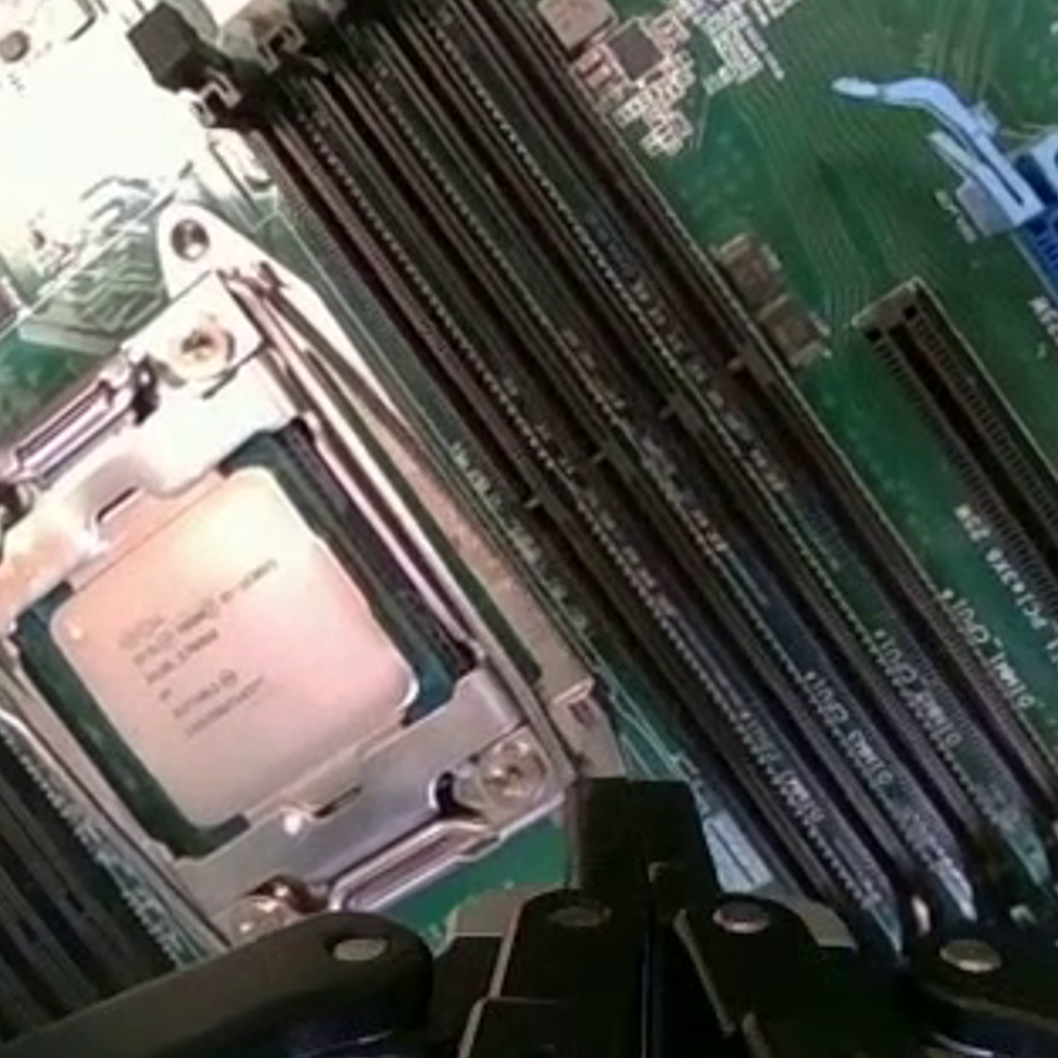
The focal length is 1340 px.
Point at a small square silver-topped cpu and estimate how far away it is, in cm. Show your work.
Position in the image: (231, 650)
Edges: (151, 536), (317, 770)
Size in the image = √((317 - 151)² + (770 - 536)²) = 287 px
Physical size ≈ 3.9 cm
Depth = focal length × physical size / size in the image = 1340 × 3.9 / 287 = 18.2 cm
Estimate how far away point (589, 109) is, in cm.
15.7
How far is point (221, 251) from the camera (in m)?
0.17
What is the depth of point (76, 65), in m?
0.17
